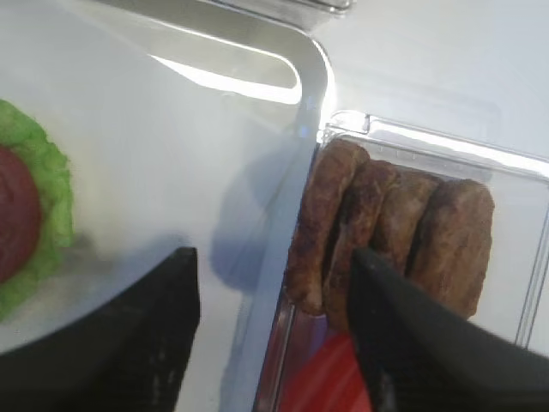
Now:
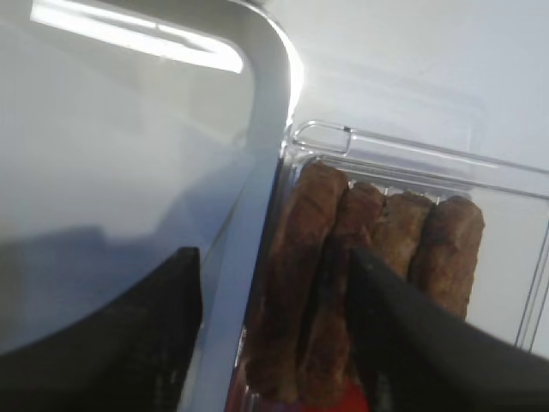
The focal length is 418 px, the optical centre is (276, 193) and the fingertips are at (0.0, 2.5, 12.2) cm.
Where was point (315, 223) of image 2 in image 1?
[337, 172]
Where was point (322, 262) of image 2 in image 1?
[342, 204]
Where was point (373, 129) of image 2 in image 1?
[393, 117]
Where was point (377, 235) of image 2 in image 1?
[390, 196]
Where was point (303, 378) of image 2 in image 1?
[327, 292]
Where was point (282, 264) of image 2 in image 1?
[312, 198]
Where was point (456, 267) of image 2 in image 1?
[456, 224]
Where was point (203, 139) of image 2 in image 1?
[261, 129]
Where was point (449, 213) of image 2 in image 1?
[454, 186]
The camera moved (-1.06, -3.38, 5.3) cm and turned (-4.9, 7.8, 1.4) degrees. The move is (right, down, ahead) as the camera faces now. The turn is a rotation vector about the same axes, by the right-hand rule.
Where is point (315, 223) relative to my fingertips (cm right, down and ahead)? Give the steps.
In image 1: (337, 172)
Lens distortion: small
Corrected for the turn = (337, 172) rotated by (4.9, -7.8, -1.4) degrees = (279, 135)
Parallax in y = 135 − 223 = -88 px
Pixels from centre = 135 − 193 = -58 px
Depth = (focal length × move down − pixels from centre × move ahead) ÷ parallax = (418 × (-3.38) − (-58) × 5.3) ÷ (-88) = (-1412.84 − (-307.4)) ÷ (-88) = -1105.44 ÷ (-88) = 12.6 cm
Right of the camera = (x − centre x) × depth ÷ focal length = (315 − 276) × 12.6 ÷ 418 = 1.2 cm
Down from the camera = (y − centre y) × depth ÷ focal length = (223 − 193) × 12.6 ÷ 418 = 0.9 cm
Offset = (right, down, depth) − fingertips = (1.2, 0.9, 12.6) − (0.0, 2.5, 12.2) = (1.2, -1.6, 0.4) cm
If I closed now, would that point be between the fingertips? maybe
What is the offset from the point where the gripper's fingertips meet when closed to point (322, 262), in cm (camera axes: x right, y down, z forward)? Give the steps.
In image 1: (342, 204)
Lens distortion: small
Corrected for the turn = (342, 204) rotated by (4.9, -7.8, -1.4) degrees = (284, 167)
Parallax in y = 167 − 262 = -95 px
Pixels from centre = 167 − 193 = -26 px
Depth = (focal length × move down − pixels from centre × move ahead) ÷ parallax = (418 × (-3.38) − (-26) × 5.3) ÷ (-95) = (-1412.84 − (-137.8)) ÷ (-95) = -1275.04 ÷ (-95) = 13.4 cm
Right of the camera = (x − centre x) × depth ÷ focal length = (322 − 276) × 13.4 ÷ 418 = 1.5 cm
Down from the camera = (y − centre y) × depth ÷ focal length = (262 − 193) × 13.4 ÷ 418 = 2.2 cm
Offset = (right, down, depth) − fingertips = (1.5, 2.2, 13.4) − (0.0, 2.5, 12.2) = (1.5, -0.3, 1.2) cm
If I closed now, would that point be between the fingertips? maybe
